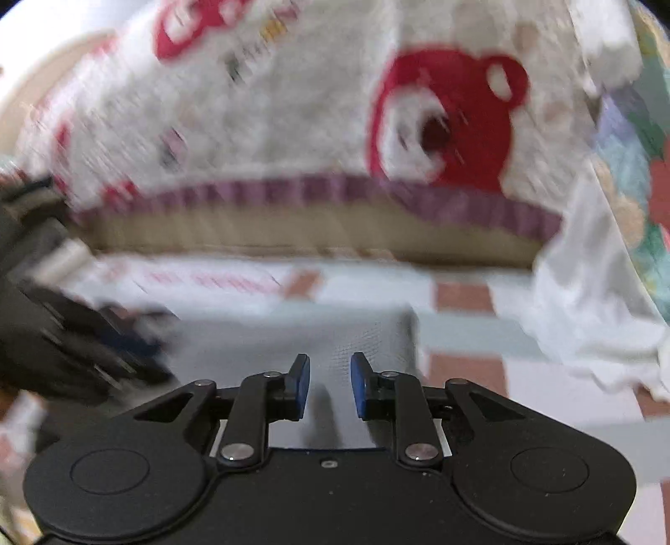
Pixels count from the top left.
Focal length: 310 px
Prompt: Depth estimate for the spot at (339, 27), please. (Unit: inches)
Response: Roughly 11.2 in from the viewpoint.

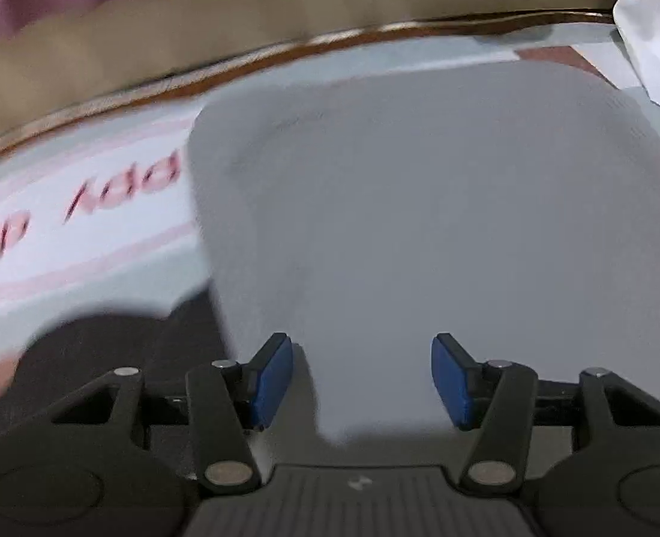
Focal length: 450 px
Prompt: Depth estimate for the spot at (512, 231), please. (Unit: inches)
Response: Roughly 7.0 in from the viewpoint.

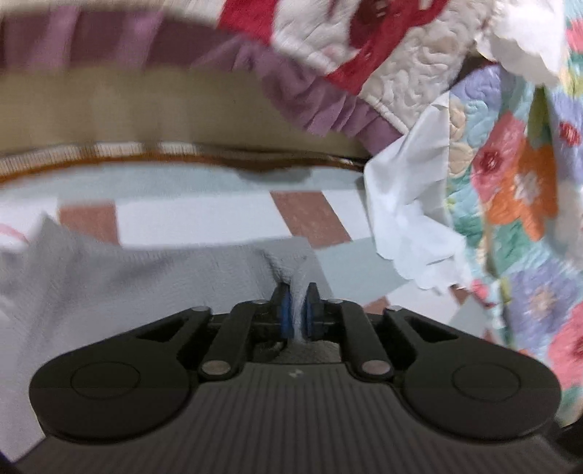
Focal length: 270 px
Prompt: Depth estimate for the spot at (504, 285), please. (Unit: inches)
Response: Roughly 13.3 in from the viewpoint.

